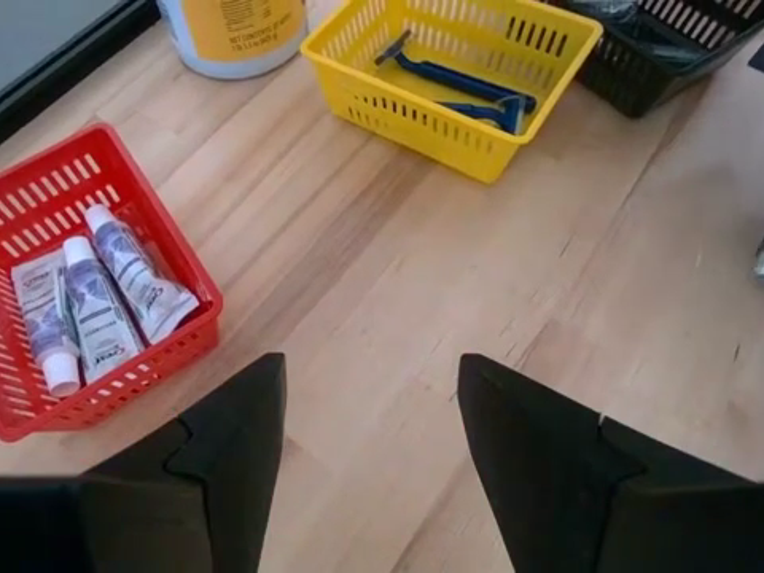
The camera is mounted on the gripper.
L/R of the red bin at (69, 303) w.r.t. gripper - Left
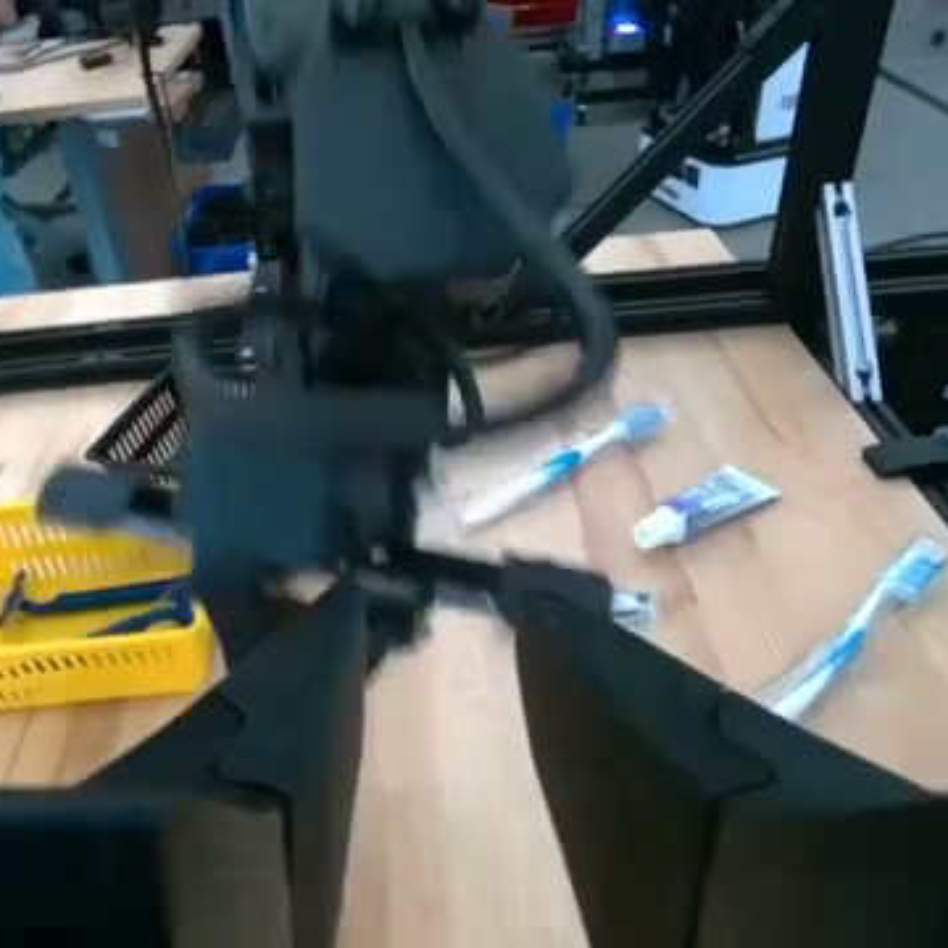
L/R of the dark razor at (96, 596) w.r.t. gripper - Left
